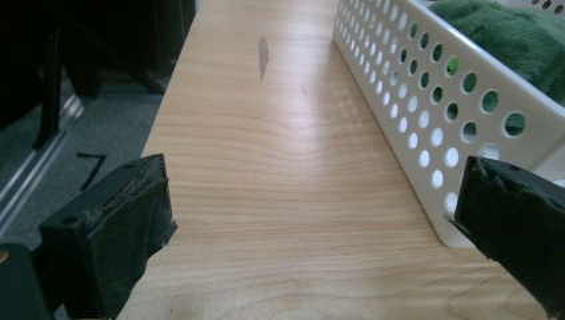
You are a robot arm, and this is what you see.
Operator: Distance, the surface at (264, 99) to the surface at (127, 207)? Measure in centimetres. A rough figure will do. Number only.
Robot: 16
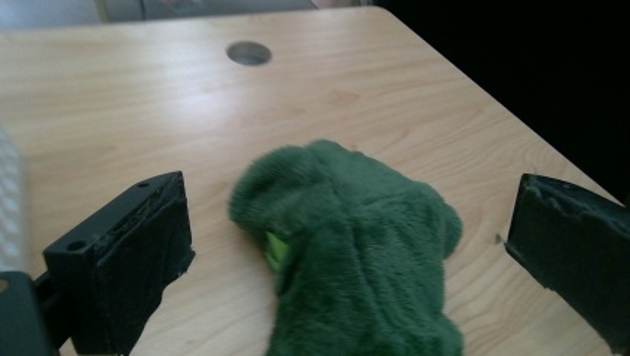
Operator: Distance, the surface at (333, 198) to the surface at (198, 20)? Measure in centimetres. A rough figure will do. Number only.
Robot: 33
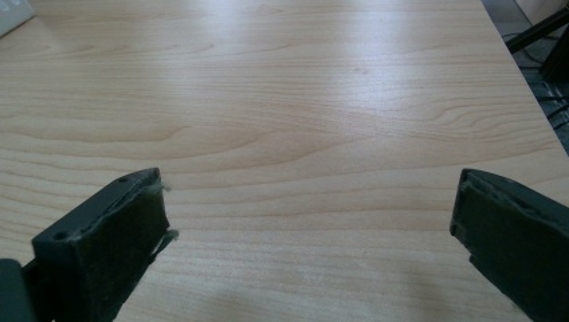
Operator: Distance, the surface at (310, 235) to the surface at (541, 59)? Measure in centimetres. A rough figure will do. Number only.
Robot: 152
